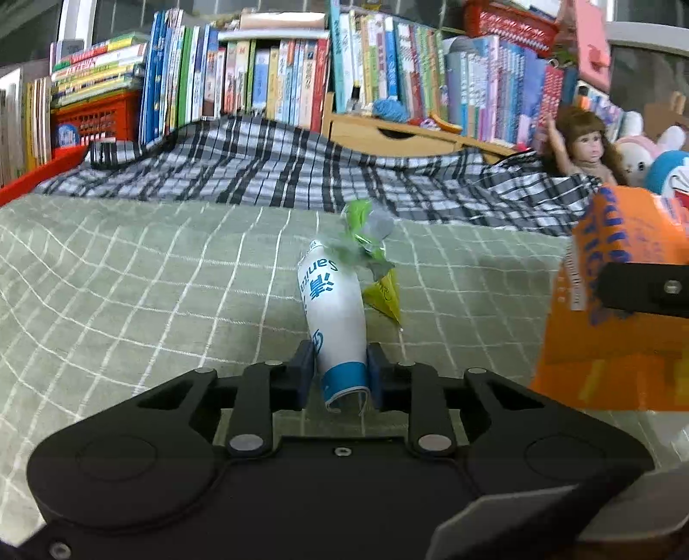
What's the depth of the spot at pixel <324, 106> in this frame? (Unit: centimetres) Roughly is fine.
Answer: 52
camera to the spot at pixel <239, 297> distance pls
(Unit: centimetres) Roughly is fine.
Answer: 21
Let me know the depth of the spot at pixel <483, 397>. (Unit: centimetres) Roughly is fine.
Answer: 8
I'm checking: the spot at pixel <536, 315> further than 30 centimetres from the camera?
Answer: no
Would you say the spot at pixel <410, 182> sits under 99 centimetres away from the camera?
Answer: yes
